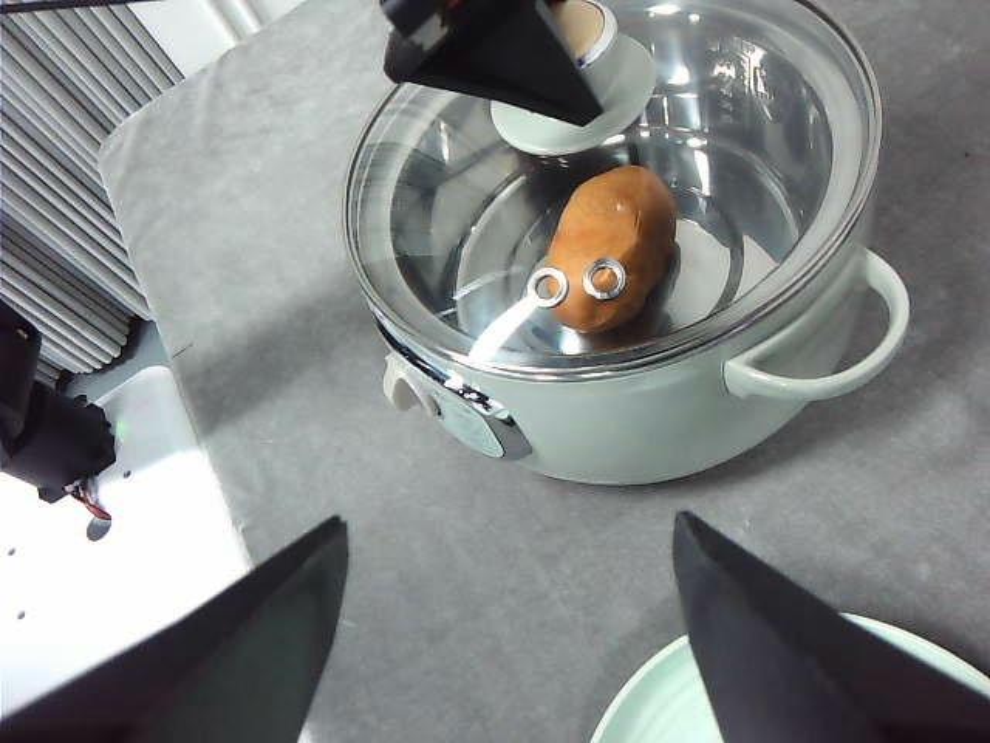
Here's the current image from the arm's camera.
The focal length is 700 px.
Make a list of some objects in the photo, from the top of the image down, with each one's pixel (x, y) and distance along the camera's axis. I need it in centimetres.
orange sweet potato: [624, 214]; 33.9 cm
light green plate: [665, 700]; 31.6 cm

